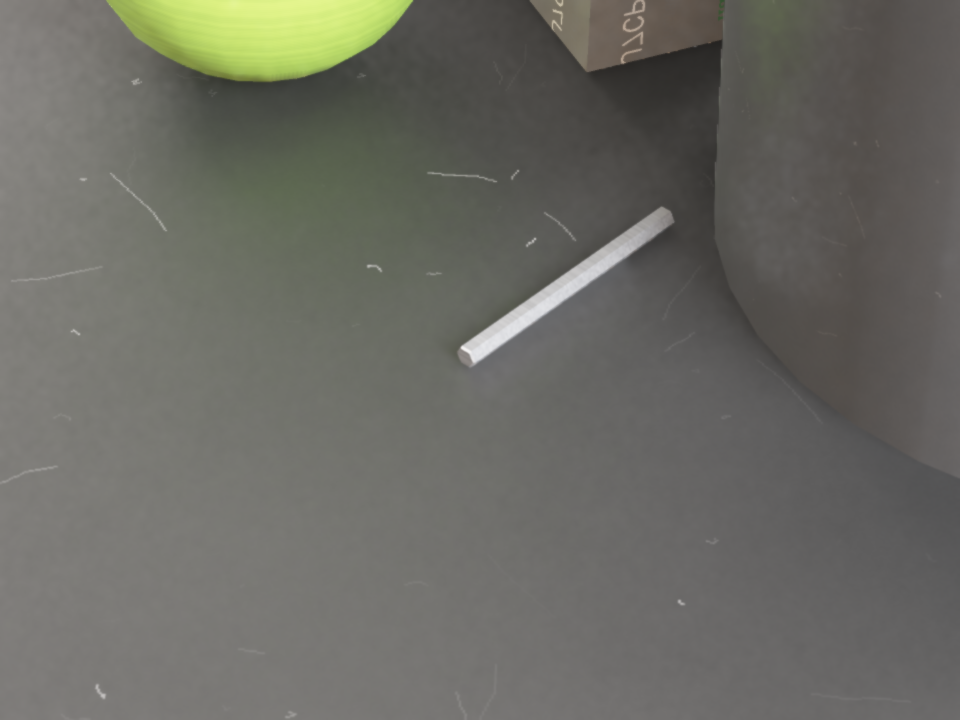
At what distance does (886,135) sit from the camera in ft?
2.188

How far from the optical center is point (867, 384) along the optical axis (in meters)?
0.708

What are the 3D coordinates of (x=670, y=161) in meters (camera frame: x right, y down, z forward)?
(0.043, -0.045, 0.785)

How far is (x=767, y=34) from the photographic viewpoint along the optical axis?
27.31 inches

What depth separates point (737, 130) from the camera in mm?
725

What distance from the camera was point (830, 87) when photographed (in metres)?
0.675

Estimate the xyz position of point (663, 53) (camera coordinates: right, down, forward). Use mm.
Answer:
(43, -72, 816)

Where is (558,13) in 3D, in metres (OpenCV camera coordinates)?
(0.019, -0.082, 0.817)

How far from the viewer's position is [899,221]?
2.220ft

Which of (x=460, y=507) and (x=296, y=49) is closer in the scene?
(x=460, y=507)

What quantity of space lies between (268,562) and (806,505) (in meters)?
0.109

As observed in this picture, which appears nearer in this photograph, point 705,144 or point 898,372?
point 898,372

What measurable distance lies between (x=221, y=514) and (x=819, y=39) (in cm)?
15.2

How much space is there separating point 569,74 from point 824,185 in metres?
0.133

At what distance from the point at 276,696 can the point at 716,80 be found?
0.735 ft

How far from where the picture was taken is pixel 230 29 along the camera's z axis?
0.766 metres

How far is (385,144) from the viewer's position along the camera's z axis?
31.00 inches

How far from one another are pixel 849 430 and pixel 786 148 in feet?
0.201

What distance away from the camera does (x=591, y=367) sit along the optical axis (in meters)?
0.729

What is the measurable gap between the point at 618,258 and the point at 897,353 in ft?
0.266
